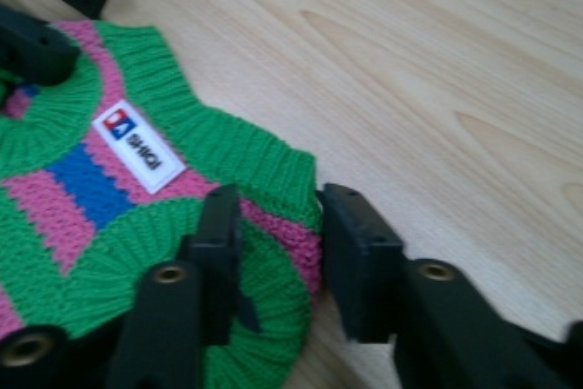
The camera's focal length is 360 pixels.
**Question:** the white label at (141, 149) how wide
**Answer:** 0.6 inches

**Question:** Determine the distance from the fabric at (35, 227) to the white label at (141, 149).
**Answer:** 1.6 inches

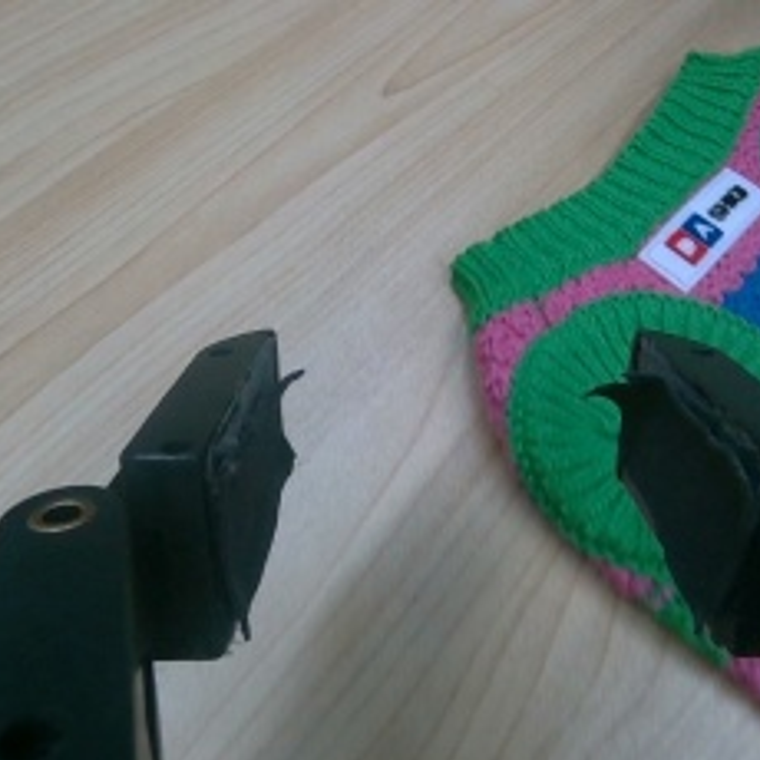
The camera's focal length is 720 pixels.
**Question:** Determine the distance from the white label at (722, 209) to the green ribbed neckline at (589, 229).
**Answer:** 1.3 inches

